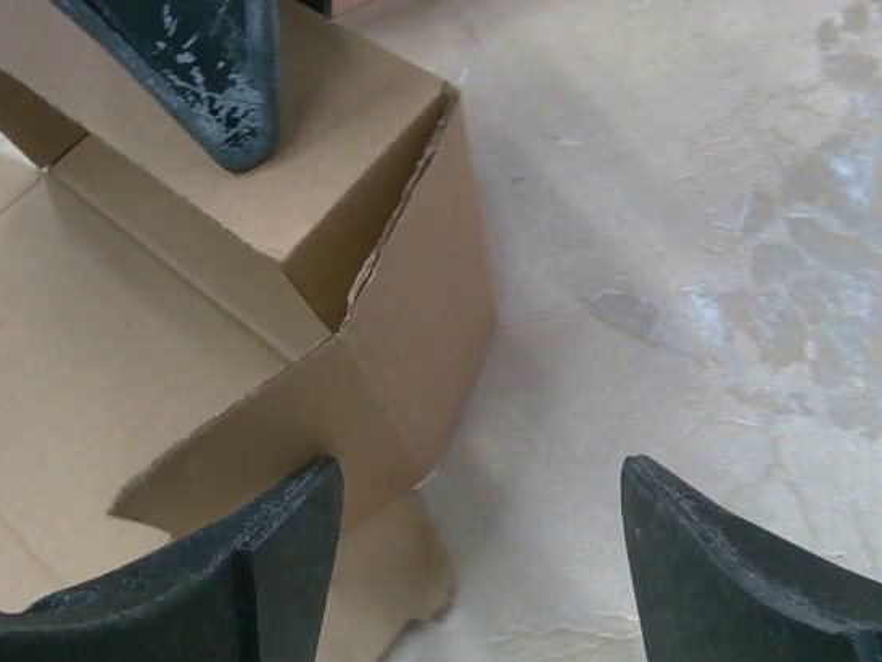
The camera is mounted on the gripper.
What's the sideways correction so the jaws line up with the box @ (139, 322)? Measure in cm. left 11.3 cm
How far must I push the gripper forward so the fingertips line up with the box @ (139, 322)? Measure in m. roughly 0.081 m
